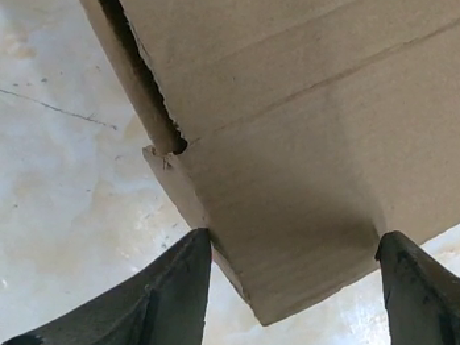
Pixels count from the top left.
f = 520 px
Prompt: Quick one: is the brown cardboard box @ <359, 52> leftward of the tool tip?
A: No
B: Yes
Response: A

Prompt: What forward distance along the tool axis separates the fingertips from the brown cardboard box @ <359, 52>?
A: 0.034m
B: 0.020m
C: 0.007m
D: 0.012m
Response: A

